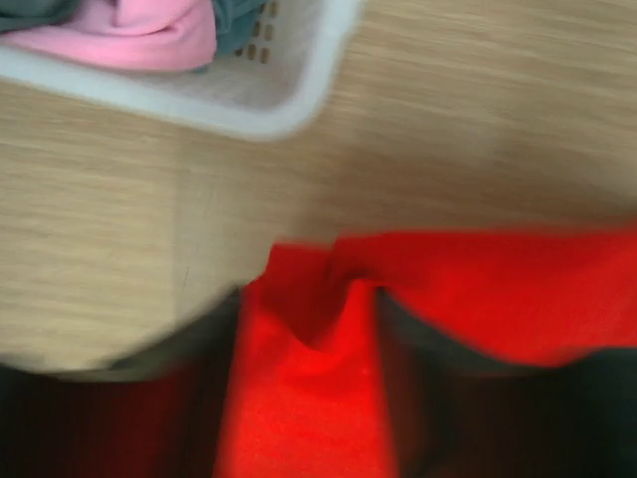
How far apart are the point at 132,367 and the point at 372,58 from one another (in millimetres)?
273

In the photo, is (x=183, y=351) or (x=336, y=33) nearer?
(x=183, y=351)

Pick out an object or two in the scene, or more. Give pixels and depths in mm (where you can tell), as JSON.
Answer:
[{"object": "dark grey garment", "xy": [32, 10]}, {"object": "pink garment", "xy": [129, 30], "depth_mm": 191}]

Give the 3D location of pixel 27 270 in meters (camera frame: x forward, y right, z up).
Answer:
(0.325, -0.246, -0.025)

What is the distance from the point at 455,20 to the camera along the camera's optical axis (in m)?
0.276

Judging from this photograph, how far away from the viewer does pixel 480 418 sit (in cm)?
6.0

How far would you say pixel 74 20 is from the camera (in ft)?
0.634

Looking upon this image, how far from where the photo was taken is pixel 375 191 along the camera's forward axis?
1.026ft

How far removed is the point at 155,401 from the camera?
0.069 metres

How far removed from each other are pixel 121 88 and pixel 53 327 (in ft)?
0.839

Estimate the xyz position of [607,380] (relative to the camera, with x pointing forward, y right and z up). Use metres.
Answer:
(0.039, 0.029, -0.014)

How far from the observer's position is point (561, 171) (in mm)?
311

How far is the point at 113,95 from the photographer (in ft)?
0.625

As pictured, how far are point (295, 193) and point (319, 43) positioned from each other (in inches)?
5.30

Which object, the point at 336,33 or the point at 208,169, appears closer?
the point at 336,33

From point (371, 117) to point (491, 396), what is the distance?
10.46 inches

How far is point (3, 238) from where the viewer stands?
31.6 cm

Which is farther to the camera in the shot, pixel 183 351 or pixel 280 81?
pixel 280 81
